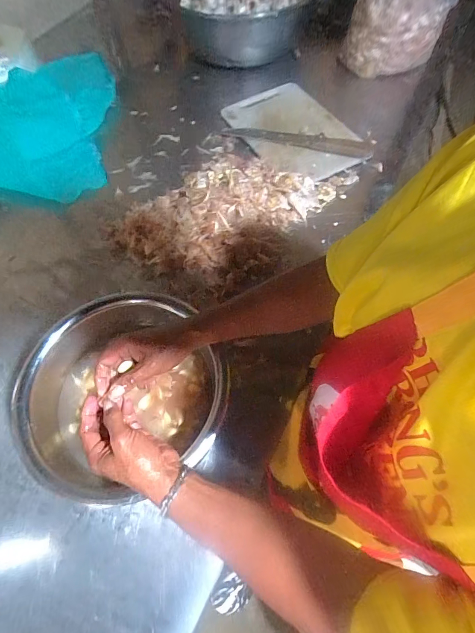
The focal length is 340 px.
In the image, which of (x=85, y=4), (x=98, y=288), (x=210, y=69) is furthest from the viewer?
(x=85, y=4)

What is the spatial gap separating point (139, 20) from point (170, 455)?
62.81 inches

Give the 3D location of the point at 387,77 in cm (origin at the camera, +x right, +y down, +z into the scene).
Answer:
(41.3, -65.9, 92.4)

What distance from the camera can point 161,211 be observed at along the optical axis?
0.684 m

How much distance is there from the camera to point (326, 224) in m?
0.717

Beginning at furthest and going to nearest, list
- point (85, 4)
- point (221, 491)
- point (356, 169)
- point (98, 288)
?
1. point (85, 4)
2. point (356, 169)
3. point (98, 288)
4. point (221, 491)

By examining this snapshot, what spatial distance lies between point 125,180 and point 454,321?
75.7 centimetres

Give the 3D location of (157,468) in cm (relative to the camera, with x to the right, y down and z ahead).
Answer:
(-8.9, 16.9, 37.2)

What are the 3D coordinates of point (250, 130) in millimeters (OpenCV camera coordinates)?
(31, -463, 837)

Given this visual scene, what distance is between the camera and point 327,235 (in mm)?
700

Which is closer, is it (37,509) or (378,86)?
(37,509)

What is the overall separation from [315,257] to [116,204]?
45.3 centimetres

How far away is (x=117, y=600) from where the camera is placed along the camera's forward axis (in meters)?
0.446

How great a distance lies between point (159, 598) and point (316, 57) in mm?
1378

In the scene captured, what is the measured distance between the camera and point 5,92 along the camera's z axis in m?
0.782

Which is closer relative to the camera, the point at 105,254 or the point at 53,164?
the point at 105,254

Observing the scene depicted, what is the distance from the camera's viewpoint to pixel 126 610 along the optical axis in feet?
1.448

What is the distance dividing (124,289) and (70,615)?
0.494 meters

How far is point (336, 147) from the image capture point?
0.788m

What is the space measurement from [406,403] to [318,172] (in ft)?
2.083

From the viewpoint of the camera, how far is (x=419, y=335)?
0.242 meters

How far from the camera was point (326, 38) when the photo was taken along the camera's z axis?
1.030m

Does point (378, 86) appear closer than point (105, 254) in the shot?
No
